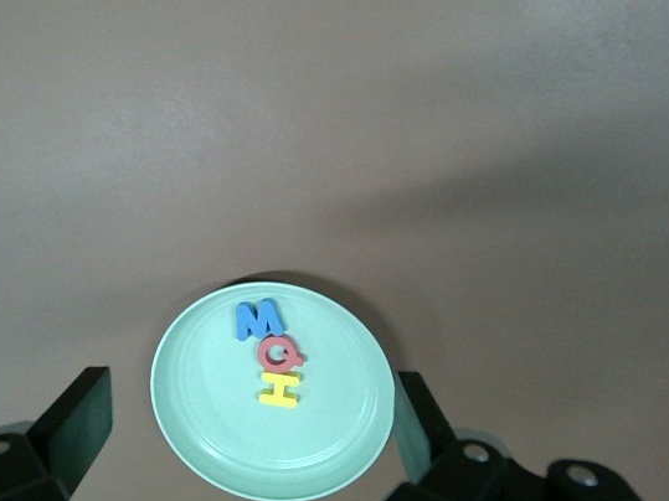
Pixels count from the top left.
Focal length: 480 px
Q1. Compute the distance from the fingertips to the mint green plate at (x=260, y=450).
A1. 29.8 cm

